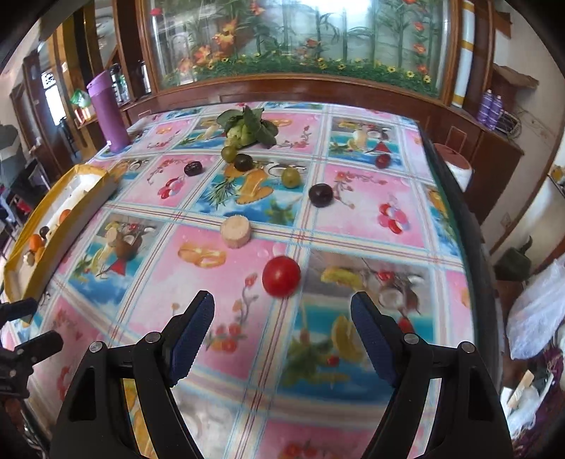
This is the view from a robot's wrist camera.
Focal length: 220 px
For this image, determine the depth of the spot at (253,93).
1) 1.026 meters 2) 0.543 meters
1
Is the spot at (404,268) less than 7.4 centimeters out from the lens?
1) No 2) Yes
1
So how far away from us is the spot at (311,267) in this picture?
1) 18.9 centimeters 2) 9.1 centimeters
1
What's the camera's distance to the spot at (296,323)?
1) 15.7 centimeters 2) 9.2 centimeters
1
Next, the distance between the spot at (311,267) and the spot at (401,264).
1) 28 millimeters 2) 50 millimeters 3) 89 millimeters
3
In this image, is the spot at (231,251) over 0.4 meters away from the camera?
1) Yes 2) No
2
